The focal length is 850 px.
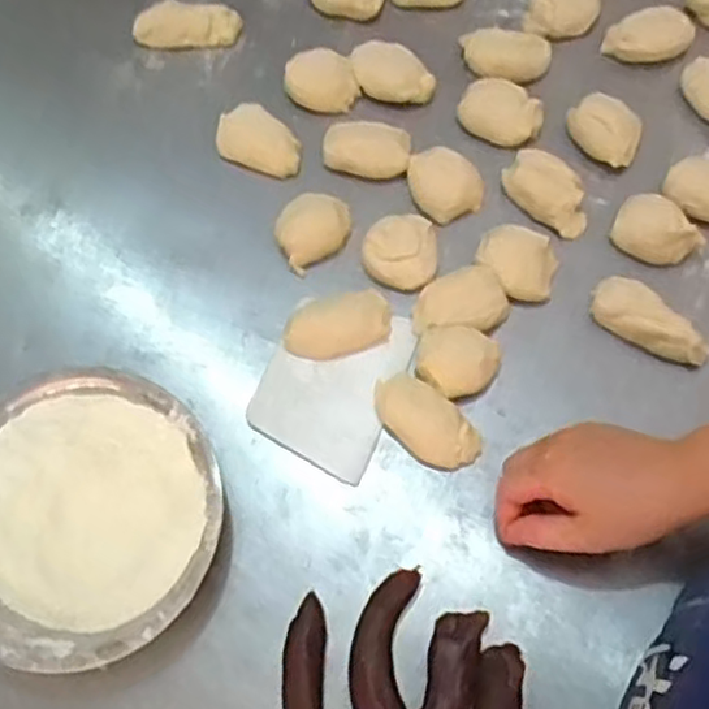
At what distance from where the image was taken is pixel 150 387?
0.579 metres

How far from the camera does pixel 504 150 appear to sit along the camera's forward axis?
70.0 cm

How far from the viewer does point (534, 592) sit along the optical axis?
56.3cm

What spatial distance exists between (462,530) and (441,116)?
0.344 meters

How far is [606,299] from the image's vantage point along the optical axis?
0.628 m

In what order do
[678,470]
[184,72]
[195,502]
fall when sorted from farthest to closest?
[184,72], [195,502], [678,470]

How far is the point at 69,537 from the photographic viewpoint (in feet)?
1.834

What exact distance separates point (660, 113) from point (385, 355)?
309 mm

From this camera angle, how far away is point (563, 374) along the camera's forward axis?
0.629 metres

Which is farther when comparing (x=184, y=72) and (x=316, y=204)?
(x=184, y=72)

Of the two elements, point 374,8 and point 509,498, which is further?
point 374,8

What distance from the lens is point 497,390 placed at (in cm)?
62.1

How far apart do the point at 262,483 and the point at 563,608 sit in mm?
221

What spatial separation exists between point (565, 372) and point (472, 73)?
27.5 cm

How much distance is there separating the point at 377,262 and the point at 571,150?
19.3cm

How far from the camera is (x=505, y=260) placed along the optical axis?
2.088 ft

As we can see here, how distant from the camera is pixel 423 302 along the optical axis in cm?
63.2

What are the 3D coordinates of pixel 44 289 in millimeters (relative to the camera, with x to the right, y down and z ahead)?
(-249, -52, 677)

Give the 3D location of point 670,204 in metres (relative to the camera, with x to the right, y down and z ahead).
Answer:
(0.238, -0.112, 0.646)

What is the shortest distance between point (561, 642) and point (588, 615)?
2.5cm

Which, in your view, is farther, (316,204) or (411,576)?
(316,204)

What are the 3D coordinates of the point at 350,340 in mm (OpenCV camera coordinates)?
(-3, -10, 625)

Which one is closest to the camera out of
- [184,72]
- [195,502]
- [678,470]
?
[678,470]
